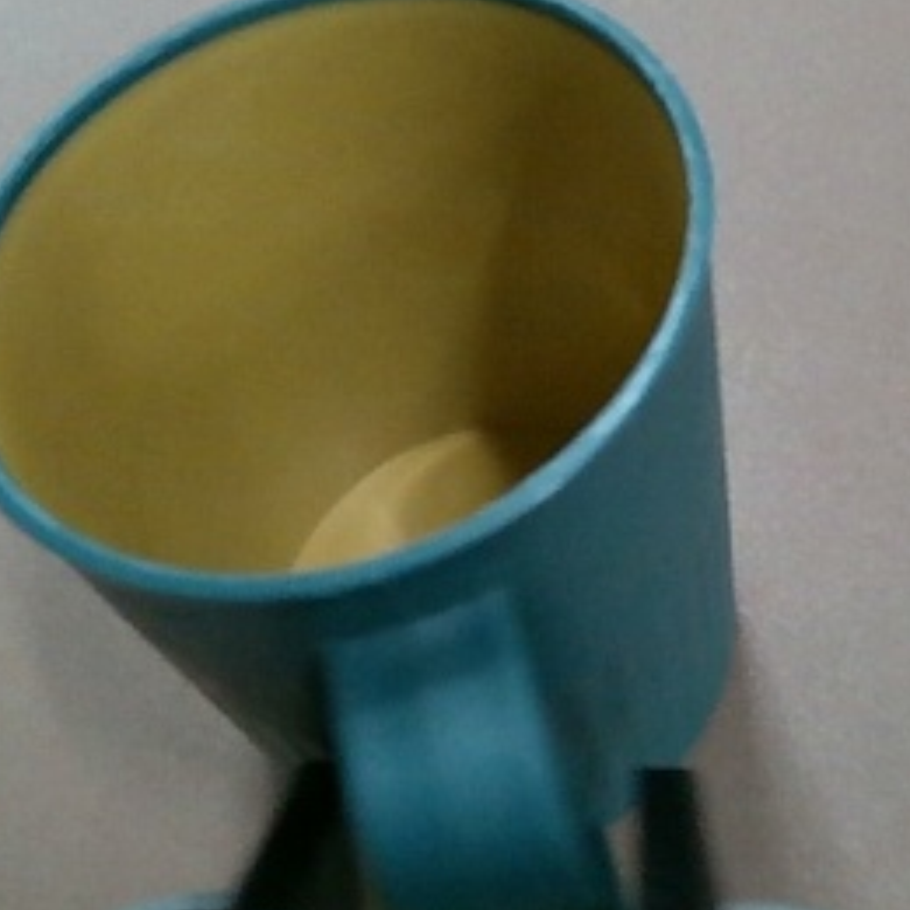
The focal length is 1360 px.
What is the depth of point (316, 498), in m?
0.209
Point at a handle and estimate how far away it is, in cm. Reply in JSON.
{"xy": [484, 855], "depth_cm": 11.1}
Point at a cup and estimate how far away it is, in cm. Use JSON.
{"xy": [330, 320], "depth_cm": 18.5}
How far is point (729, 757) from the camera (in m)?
0.199
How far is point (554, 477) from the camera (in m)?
0.116
